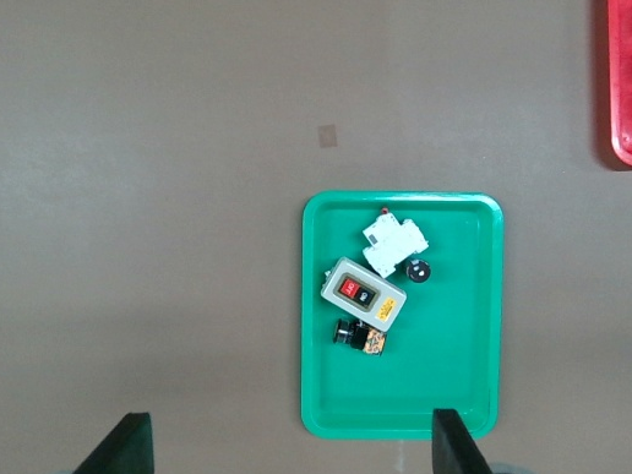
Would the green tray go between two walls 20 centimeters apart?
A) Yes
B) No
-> B
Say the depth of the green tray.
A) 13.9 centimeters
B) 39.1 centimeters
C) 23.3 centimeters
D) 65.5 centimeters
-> D
